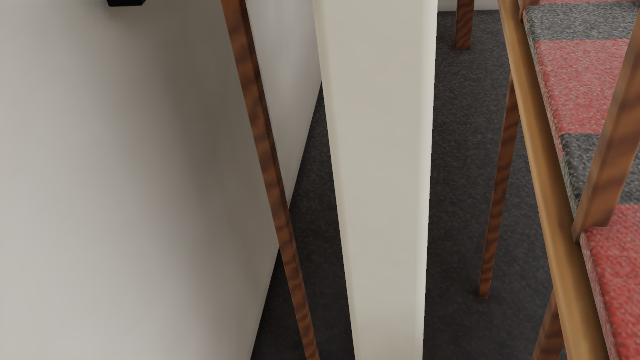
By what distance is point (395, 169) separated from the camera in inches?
17.06

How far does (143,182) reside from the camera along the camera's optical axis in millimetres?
750

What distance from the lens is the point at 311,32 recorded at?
1.87 meters

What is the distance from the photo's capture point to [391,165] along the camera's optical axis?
0.43 meters

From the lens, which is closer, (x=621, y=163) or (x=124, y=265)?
(x=621, y=163)

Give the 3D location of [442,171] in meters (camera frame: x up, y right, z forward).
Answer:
(0.026, 0.371, 1.658)

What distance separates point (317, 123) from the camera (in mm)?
1900

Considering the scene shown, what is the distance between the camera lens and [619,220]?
0.50 metres

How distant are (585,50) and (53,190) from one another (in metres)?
0.66

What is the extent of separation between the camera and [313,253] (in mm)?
1476

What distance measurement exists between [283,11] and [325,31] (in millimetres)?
1189

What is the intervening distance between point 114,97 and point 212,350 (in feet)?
1.79

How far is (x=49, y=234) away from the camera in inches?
22.08

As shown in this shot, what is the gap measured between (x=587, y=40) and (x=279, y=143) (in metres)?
0.89

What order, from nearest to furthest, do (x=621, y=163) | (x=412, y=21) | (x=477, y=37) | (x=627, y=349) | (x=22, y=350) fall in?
(x=412, y=21) < (x=627, y=349) < (x=621, y=163) < (x=22, y=350) < (x=477, y=37)

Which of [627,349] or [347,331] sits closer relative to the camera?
[627,349]

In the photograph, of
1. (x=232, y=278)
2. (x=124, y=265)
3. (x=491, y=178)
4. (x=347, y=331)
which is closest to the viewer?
(x=124, y=265)

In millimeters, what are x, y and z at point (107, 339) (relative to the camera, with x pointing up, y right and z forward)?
(-196, -261, 671)

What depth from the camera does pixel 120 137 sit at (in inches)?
27.16

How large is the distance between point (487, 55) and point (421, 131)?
1.85m

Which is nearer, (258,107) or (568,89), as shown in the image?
(568,89)

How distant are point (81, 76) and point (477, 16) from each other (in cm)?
205.1

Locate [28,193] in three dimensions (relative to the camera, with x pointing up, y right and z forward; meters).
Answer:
(-0.013, -0.282, 0.529)
